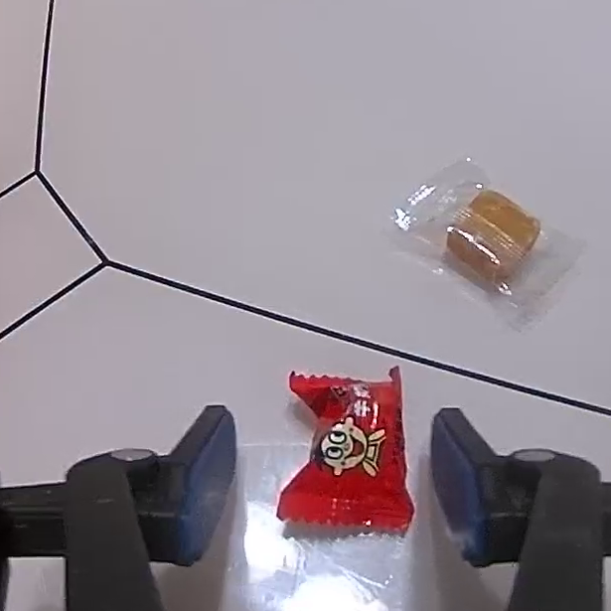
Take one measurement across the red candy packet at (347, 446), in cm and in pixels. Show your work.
True span ≈ 3.5 cm
Edge pixels: (344, 530), (350, 377)
Apparent span = √((350 − 344)² + (530 − 377)²) = 153 px
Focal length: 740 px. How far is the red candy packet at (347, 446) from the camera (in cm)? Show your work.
Depth = focal length × true span ÷ apparent span = 740 × 3.5 ÷ 153 = 16.9 cm
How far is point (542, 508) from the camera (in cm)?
8.7
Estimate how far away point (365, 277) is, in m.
0.208
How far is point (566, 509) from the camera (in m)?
0.086
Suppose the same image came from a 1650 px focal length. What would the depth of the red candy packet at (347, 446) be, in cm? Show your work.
Depth = focal length × true span ÷ apparent span = 1650 × 3.5 ÷ 153 = 37.7 cm
